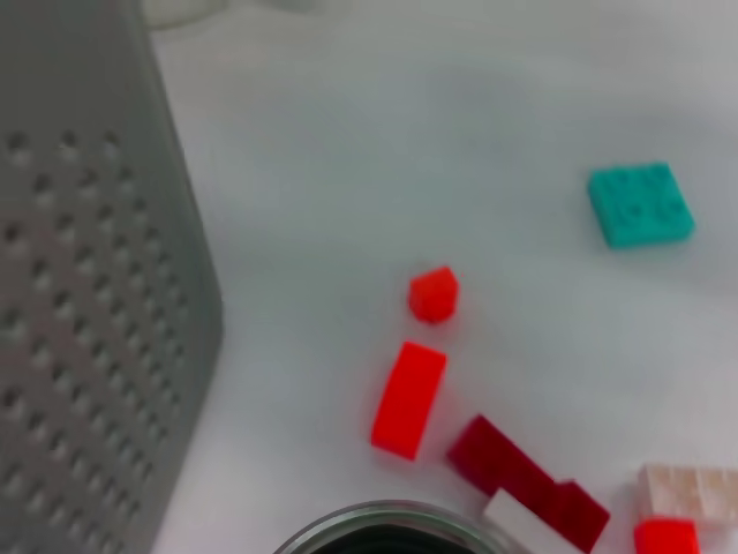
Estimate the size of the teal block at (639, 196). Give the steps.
Real size ≈ 3.4 cm
Edge pixels: (636, 165), (646, 245)
Size in the image = √((646 - 636)² + (245 - 165)²) = 81 px
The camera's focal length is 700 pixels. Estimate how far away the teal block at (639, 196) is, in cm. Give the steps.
Distance from the camera = focal length × real size / size in the image = 700 × 3.4 / 81 = 29.4 cm
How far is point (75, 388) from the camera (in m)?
0.146
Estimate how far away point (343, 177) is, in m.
0.296
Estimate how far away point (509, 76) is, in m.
0.326
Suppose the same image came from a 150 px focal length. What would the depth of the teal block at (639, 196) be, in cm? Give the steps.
Distance from the camera = focal length × real size / size in the image = 150 × 3.4 / 81 = 6.3 cm
